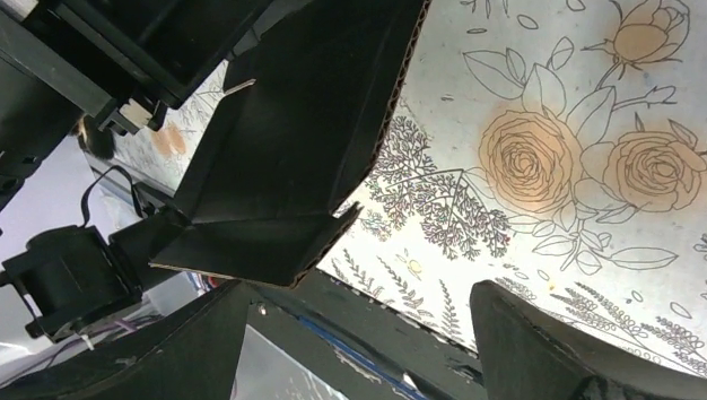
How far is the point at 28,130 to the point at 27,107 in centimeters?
1.0 cm

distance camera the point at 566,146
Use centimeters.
16.1 cm

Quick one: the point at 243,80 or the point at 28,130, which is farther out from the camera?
the point at 243,80

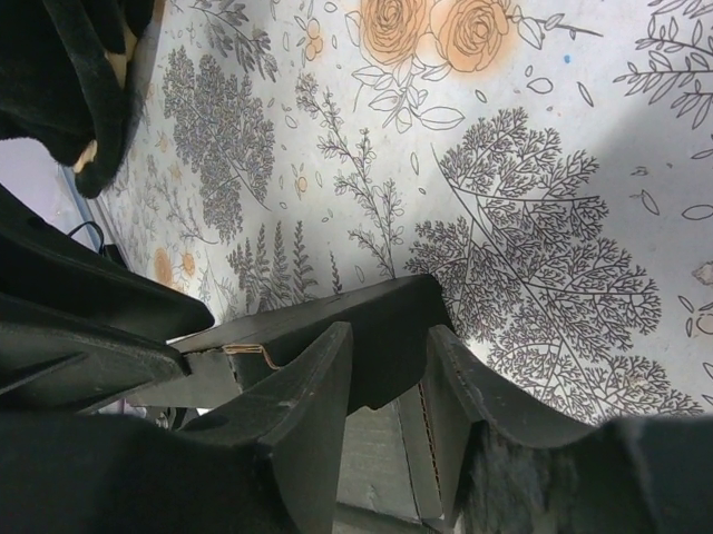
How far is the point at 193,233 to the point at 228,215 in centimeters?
5.8 cm

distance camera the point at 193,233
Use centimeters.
35.4 cm

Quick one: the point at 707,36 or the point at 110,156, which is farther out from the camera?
the point at 110,156

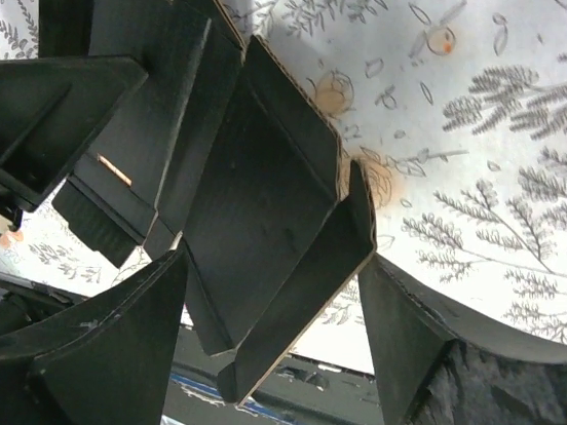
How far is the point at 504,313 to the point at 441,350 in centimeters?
12.8 cm

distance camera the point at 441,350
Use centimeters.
7.7 cm

